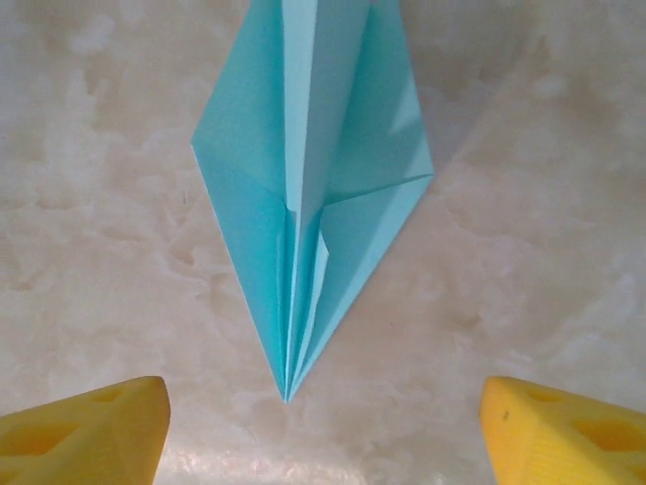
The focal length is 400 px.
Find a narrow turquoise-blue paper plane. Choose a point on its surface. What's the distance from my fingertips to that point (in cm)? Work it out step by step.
Where the fingertips would meet: at (325, 396), depth ~ 9.3 cm
Narrow turquoise-blue paper plane: at (310, 146), depth ~ 16.3 cm
Forward = object depth - fingertip depth = 16.3 - 9.3 = 7.0 cm
Right of the fingertips ~ -0.6 cm
Down from the fingertips ~ -7.7 cm
Total distance = sqrt(forward**2 + right**2 + down**2) = sqrt(7.0**2 + (-0.6)**2 + (-7.7)**2) = 10.4 cm
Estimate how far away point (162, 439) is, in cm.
9.1
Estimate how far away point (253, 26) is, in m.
0.185
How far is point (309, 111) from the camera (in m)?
0.154
